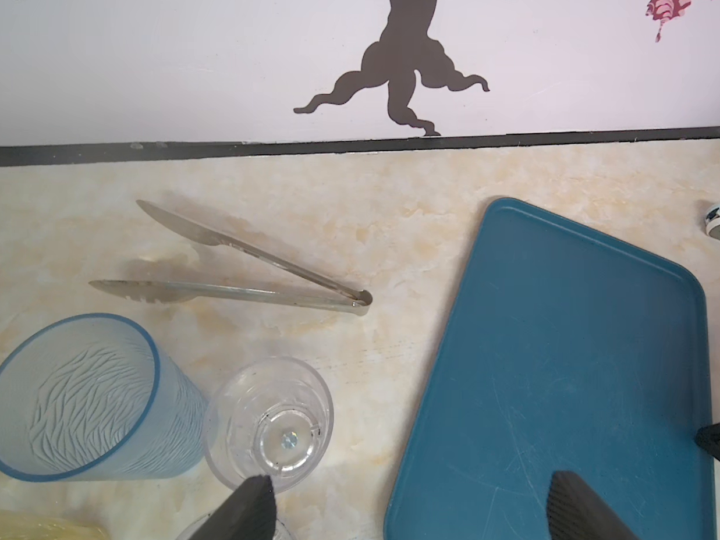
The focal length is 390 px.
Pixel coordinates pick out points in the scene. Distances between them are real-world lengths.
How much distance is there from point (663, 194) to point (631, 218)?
0.248 feet

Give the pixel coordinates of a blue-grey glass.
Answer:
(86, 404)

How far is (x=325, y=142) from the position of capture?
20.66 inches

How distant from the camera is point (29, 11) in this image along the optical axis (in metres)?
0.391

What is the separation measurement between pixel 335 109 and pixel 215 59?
0.137 meters

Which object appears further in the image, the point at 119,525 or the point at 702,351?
the point at 702,351

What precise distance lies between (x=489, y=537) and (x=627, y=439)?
0.160 metres

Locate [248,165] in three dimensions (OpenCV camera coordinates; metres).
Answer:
(-0.127, -0.114, 0.481)

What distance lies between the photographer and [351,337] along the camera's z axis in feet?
1.259

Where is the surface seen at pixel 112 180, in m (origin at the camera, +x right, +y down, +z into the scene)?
(-0.264, -0.090, 0.462)

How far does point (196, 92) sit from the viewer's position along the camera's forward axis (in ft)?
1.524

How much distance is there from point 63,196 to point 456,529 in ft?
1.611

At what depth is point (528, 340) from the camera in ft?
1.251

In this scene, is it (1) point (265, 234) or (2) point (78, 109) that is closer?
(1) point (265, 234)

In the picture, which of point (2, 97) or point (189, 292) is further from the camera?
point (2, 97)

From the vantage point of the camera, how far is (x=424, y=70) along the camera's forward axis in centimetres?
47.1

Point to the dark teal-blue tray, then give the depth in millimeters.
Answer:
[569, 366], 370 millimeters

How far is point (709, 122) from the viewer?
583 mm

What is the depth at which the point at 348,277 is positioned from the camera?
415 mm
